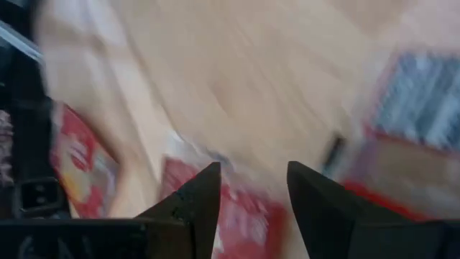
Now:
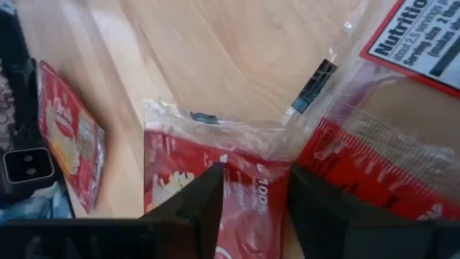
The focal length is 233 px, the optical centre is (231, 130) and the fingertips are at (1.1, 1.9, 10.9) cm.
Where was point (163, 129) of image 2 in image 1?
[182, 158]
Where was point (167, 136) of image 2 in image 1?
[185, 165]
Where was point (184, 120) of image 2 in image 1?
[201, 155]
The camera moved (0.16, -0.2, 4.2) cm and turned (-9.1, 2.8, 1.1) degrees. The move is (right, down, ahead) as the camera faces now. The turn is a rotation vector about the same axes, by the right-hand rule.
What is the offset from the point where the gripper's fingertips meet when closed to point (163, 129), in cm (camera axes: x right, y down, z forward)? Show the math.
Same point in image 1: (182, 158)
Lens distortion: small
Without the rotation = (182, 158) rotated by (9.1, -2.8, -1.1) degrees = (171, 122)
Disparity in x = 171 - 163 = 8 px, too small to triangulate
Estimated depth ≈ 12.6 cm
Right of the camera = (x - centre x) · depth / focal length = (163 - 231) · 12.6 / 233 = -3.7 cm
Down from the camera = (y - centre y) · depth / focal length = (129 - 130) · 12.6 / 233 = -0.1 cm
From the fingertips = (right, down, depth) - fingertips = (-3.7, -0.1, 12.6) - (1.1, 1.9, 10.9) = (-4.8, -2.0, 1.7) cm
Between the fingers? no
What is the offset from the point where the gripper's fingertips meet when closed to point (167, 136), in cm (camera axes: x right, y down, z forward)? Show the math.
Same point in image 1: (185, 165)
Lens distortion: small
Without the rotation = (185, 165) rotated by (9.1, -2.8, -1.1) degrees = (174, 129)
Disparity in x = 174 - 167 = 7 px, too small to triangulate
Estimated depth ≈ 12.4 cm
Right of the camera = (x - centre x) · depth / focal length = (167 - 231) · 12.4 / 233 = -3.4 cm
Down from the camera = (y - centre y) · depth / focal length = (136 - 130) · 12.4 / 233 = 0.3 cm
From the fingertips = (right, down, depth) - fingertips = (-3.4, 0.3, 12.4) - (1.1, 1.9, 10.9) = (-4.5, -1.6, 1.5) cm
Between the fingers? no
